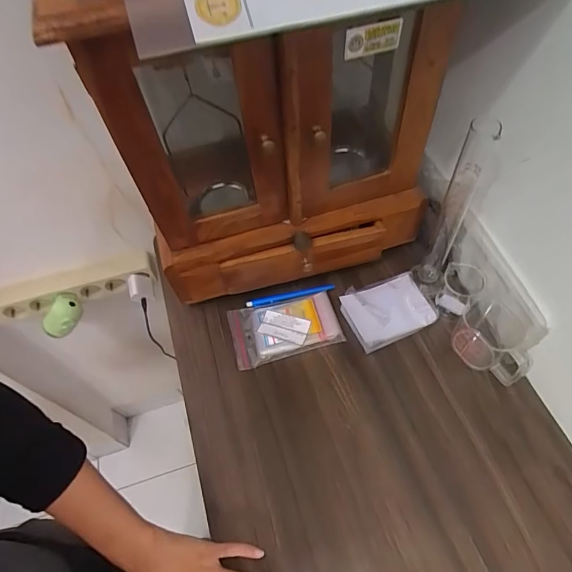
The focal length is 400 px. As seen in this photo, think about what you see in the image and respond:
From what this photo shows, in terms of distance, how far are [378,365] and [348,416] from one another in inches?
3.47

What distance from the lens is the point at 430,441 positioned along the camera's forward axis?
490 mm

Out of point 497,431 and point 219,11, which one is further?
point 497,431

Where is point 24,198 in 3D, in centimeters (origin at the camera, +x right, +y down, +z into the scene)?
(-42.8, -13.8, 68.5)

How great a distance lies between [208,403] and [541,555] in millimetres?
428

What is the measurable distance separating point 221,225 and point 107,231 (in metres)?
0.325

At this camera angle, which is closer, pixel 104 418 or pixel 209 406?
pixel 209 406

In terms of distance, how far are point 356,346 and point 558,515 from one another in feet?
1.000

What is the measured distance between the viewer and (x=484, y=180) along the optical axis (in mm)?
509

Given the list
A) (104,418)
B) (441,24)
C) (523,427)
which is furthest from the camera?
(104,418)

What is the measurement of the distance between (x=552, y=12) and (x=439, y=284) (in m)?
0.332

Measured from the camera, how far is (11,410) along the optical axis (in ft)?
1.137

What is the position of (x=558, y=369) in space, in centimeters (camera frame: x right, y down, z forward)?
(35.7, 11.2, 51.2)

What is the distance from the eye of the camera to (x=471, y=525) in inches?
16.79

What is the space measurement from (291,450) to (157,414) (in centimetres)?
94.5

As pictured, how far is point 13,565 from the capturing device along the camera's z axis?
13.23 inches

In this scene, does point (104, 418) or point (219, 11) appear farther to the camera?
point (104, 418)

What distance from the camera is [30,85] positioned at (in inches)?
20.86

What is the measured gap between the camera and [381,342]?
0.535m

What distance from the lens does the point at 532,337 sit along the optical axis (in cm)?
47.6

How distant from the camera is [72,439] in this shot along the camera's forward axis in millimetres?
368

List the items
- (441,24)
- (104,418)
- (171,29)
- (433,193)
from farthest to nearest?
(104,418) → (433,193) → (441,24) → (171,29)

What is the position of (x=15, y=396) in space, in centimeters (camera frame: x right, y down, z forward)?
(-23.4, 9.9, 34.5)
